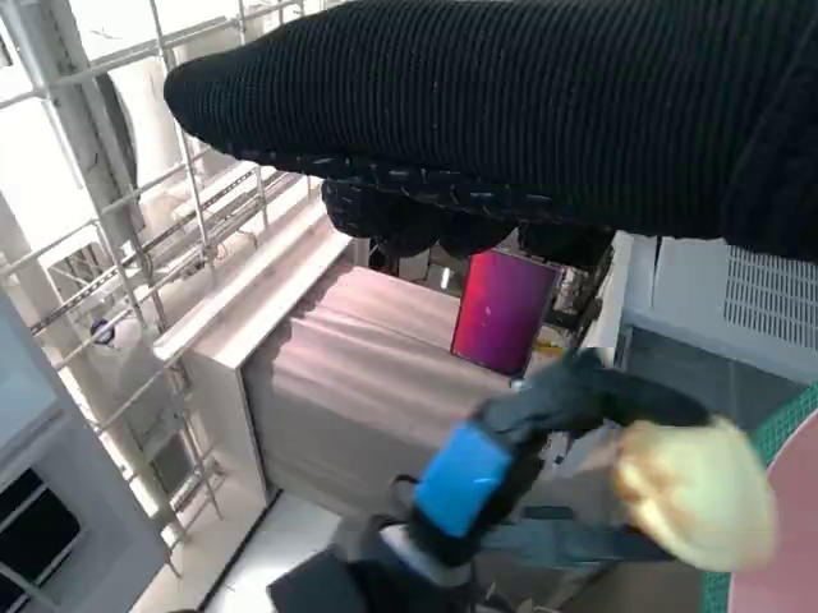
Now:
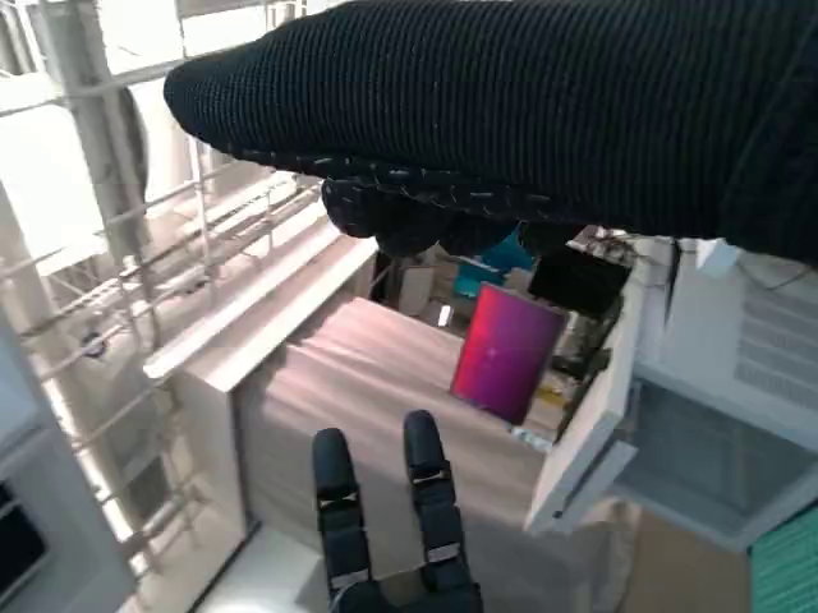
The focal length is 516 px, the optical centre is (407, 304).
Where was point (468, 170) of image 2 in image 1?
on the gripper
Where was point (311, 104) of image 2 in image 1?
on the gripper
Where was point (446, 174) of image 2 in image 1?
on the gripper
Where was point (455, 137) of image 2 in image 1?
on the gripper
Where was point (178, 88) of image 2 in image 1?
on the gripper
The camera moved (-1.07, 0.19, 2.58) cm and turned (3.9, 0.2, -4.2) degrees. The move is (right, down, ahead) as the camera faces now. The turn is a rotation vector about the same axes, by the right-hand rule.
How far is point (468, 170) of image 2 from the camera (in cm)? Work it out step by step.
Same point in image 1: it moves with the camera, so can't triangulate
Estimated depth: about 7.1 cm
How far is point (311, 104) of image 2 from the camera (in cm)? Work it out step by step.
Same point in image 1: it moves with the camera, so can't triangulate
Estimated depth: about 7.3 cm
